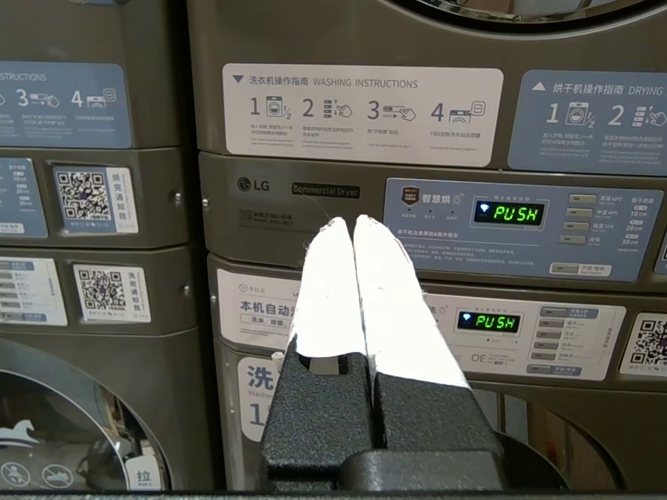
If you measured straight from the point at x=643, y=249 to the point at x=61, y=213 with a ruler, what would you get in m?
Answer:
0.690 metres
Along the viewing direction, how far away is the point at x=61, y=213 in m?
Answer:
0.566 metres
How far is the point at x=143, y=234 from me, looking through this camera in m?
Answer:
0.579 metres
Which is the more distant of the point at x=148, y=98 and the point at x=365, y=71?
Answer:
the point at x=148, y=98
As seen in the photo, which lies farther from the camera: the point at x=633, y=219 or the point at x=557, y=455?
Answer:
the point at x=557, y=455
Not the pixel distance, the real one: how far is the point at x=365, y=71 from the point at x=557, y=455 in m?
Answer:
0.570 metres
Estimate the camera's range to the point at x=643, y=249. In m, please.
Answer:
0.505 metres
If I drew a straight line from the point at x=633, y=219 to the point at x=143, y=234, how long would it be in m?
Answer:
0.571 metres
